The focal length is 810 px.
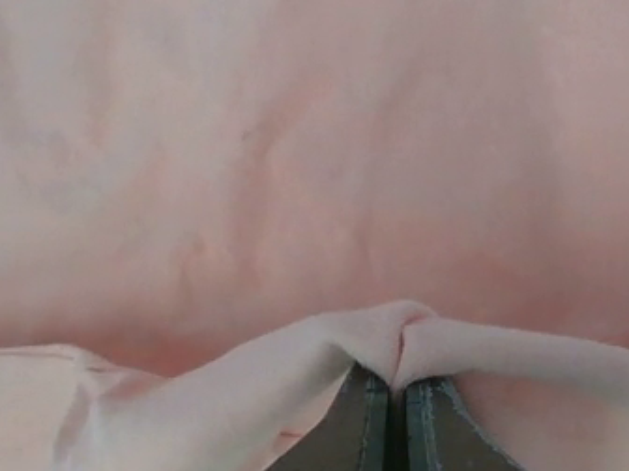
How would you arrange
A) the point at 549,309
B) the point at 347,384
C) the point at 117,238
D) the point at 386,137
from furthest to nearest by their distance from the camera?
the point at 117,238 > the point at 386,137 > the point at 549,309 > the point at 347,384

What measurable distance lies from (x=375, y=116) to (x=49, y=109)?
12.7 cm

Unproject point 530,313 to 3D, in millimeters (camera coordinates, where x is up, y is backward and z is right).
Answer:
(-25, -258, 71)

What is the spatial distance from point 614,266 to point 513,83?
0.230 ft

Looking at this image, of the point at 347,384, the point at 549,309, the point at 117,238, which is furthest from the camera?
the point at 117,238

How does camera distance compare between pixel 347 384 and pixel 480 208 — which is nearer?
pixel 347 384

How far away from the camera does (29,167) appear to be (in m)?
0.320

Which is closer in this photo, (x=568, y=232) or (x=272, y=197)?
(x=568, y=232)

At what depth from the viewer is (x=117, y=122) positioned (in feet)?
1.022

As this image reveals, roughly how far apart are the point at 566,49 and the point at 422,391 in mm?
183

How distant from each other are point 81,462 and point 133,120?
4.88 inches

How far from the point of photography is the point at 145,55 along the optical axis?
31.2 centimetres

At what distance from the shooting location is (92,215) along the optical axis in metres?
0.310

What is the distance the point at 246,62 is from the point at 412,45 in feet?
0.200

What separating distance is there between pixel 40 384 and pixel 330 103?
5.80 inches

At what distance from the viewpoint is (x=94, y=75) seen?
0.317 metres

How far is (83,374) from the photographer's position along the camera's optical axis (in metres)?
0.299

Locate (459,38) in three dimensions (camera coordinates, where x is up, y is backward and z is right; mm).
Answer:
(67, -277, 50)

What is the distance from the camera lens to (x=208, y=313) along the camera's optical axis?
0.291 metres

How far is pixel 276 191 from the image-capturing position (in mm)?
289

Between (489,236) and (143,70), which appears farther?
(143,70)

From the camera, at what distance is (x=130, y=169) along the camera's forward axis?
308 millimetres

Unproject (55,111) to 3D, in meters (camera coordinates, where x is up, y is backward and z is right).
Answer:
(0.046, -0.320, -0.096)
